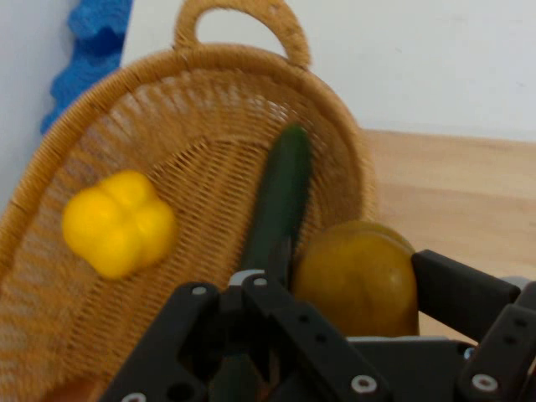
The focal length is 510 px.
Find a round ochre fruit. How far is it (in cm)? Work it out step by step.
Pixel: (356, 272)
Opposite edges: (293, 278), (414, 278)
Apparent span = 414 − 293 = 121 px
Real span ≈ 4.1 cm
Depth = focal length × real span / apparent span = 510 × 4.1 / 121 = 17.3 cm
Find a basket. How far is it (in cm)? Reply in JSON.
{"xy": [243, 59], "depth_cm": 37.5}
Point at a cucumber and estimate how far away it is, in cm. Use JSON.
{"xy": [280, 193], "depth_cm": 34.3}
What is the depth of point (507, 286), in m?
0.149
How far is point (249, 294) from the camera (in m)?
0.137
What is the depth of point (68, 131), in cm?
39.6
